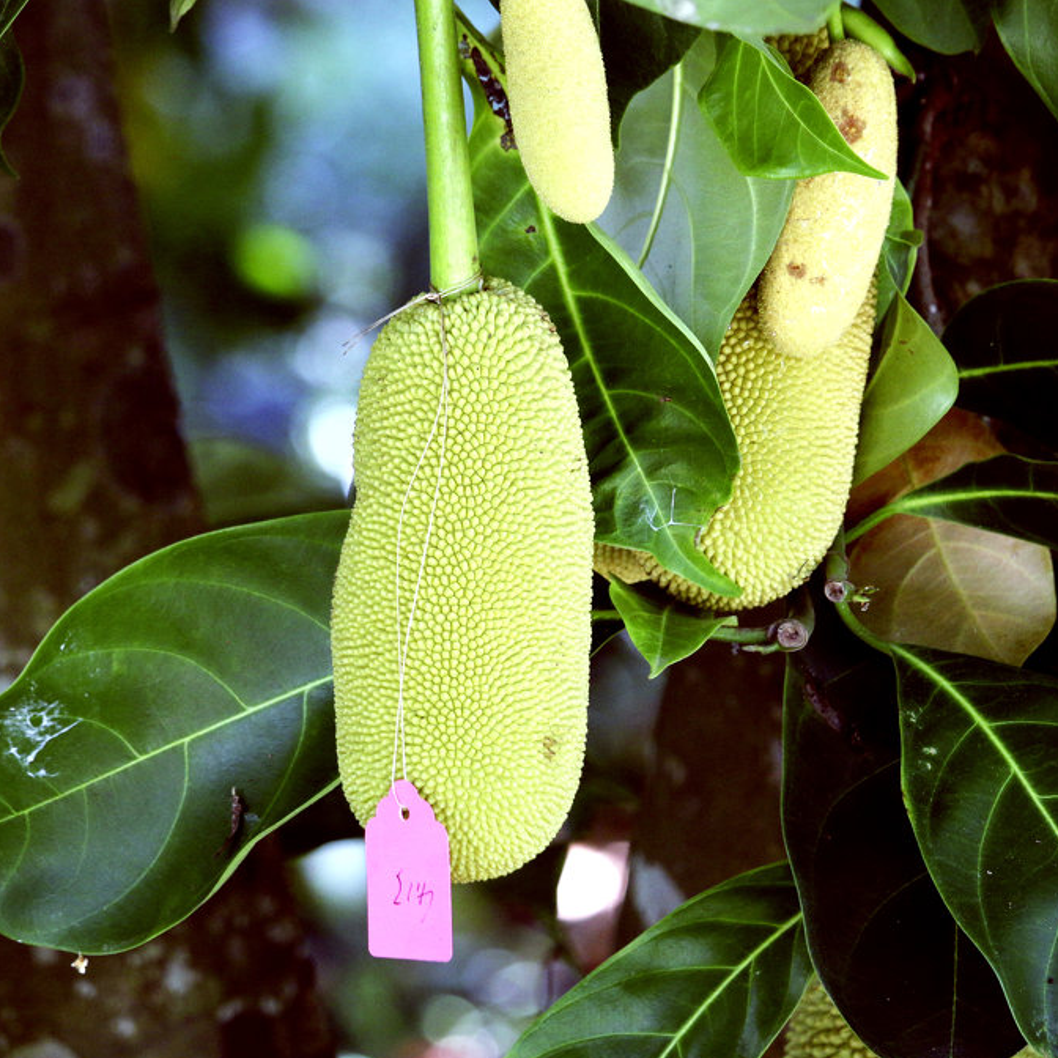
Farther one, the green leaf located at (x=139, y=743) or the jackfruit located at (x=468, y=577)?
the green leaf
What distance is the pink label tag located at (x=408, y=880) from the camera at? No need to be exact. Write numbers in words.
fifty-one centimetres
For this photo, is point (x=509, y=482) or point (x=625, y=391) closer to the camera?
point (x=509, y=482)
